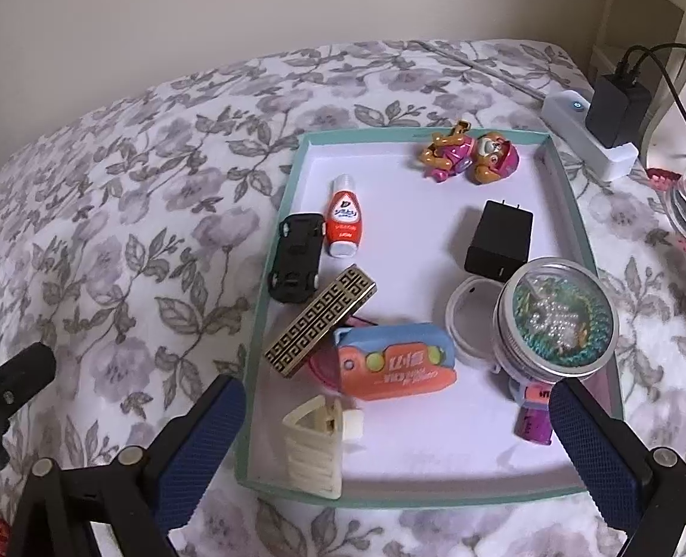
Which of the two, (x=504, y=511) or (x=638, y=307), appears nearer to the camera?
(x=504, y=511)

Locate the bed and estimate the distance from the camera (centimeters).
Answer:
(107,238), 35.8 centimeters

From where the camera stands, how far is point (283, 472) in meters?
0.212

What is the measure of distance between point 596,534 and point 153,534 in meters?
0.245

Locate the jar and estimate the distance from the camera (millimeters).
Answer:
(556, 316), 168 millimeters

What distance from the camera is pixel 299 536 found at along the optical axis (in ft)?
0.617

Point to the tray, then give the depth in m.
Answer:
(572, 232), 0.245 m

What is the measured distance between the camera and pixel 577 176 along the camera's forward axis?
288 millimetres

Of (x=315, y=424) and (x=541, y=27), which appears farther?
(x=541, y=27)

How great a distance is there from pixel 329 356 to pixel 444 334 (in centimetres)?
7.3

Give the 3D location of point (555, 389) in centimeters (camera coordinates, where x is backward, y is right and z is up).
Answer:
(-9.4, 6.3, -3.4)

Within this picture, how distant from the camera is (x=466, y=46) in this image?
0.438 meters

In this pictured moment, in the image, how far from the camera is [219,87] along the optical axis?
1.560 ft

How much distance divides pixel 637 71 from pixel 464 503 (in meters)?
0.348

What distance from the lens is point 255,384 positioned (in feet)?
0.803

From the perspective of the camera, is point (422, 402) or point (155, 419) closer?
point (422, 402)

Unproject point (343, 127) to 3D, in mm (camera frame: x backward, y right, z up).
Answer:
(-370, -3, 161)

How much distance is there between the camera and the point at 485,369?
220 millimetres

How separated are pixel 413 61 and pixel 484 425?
44.3 centimetres

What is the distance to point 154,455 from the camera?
0.071 metres
